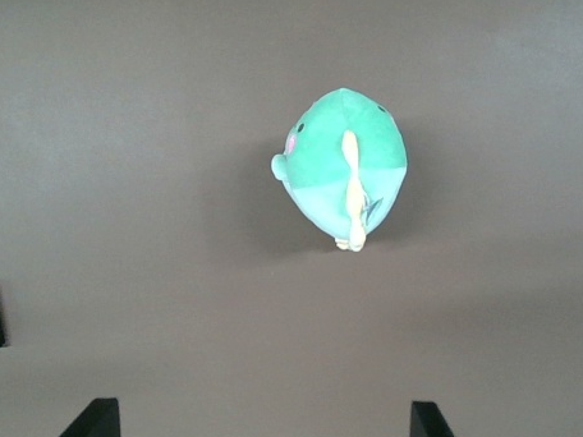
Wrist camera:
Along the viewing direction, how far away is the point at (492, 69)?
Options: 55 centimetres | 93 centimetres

55 centimetres

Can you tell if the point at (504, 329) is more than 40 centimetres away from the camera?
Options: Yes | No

Yes

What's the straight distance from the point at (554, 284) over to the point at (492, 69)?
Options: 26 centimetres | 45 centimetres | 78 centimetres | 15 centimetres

26 centimetres

